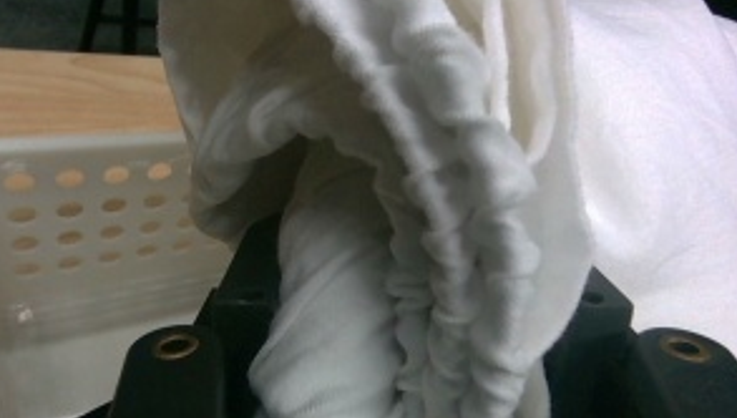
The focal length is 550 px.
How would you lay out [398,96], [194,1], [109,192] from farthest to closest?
1. [109,192]
2. [194,1]
3. [398,96]

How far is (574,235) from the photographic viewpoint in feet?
0.22

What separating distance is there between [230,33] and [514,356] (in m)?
0.06

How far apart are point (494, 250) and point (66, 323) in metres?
0.21

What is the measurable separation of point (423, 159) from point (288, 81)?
0.03 meters

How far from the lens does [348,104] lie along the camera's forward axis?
0.07 m

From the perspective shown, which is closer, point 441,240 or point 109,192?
point 441,240

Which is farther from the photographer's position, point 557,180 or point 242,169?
point 242,169

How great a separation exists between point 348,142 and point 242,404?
0.04 metres

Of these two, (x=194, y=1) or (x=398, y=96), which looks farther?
(x=194, y=1)

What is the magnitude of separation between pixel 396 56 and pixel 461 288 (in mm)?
27

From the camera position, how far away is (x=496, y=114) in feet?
0.21

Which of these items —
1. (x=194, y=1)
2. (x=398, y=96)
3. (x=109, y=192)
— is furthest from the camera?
(x=109, y=192)

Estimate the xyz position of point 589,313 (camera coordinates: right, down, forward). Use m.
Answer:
(0.029, 0.014, 0.072)

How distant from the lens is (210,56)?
0.291 ft

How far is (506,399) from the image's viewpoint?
6.3cm

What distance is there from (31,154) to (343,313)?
0.461ft

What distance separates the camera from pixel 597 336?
0.07 metres

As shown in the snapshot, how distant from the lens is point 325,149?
0.09 m

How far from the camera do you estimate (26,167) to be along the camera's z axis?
16.8 centimetres

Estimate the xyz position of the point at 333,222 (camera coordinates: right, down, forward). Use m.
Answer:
(-0.005, 0.002, 0.080)

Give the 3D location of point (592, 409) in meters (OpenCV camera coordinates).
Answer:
(0.032, 0.028, 0.077)

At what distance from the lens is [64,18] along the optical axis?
1226 millimetres
